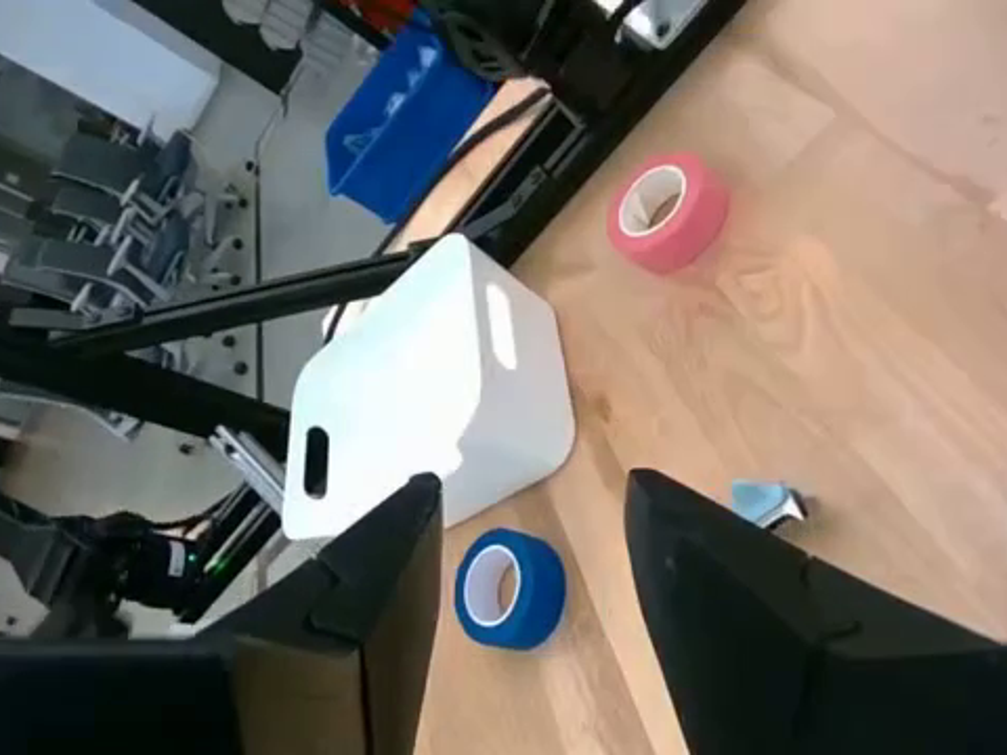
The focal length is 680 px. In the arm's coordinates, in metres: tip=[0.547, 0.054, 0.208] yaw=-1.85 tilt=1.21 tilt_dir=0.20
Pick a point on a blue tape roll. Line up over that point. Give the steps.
Blue tape roll: at (517, 626)
Spot straight below the gripper: (993, 674)
Gap right in the picture ≈ -0.181 m
Gap up in the picture ≈ 0.049 m
Picture right, in the arm's axes = (cos(yaw), sin(yaw)) = (cos(-1.85), sin(-1.85)) = (-0.276, -0.961)
Picture up, in the arm's axes = (-sin(yaw), cos(yaw)) = (0.961, -0.276)
Move = gap right * picture right + gap up * picture up = -0.181 * (-0.276, -0.961) + 0.049 * (0.961, -0.276) = (0.097, 0.160) m
Goal = tip + move = (0.547, 0.054) + (0.097, 0.160) = (0.644, 0.214) m
Distance to move = sqrt(0.097^2 + 0.160^2) = 0.187 m
Lined up before moving (within 0.02 m)? 0.187 >= 0.02, so no
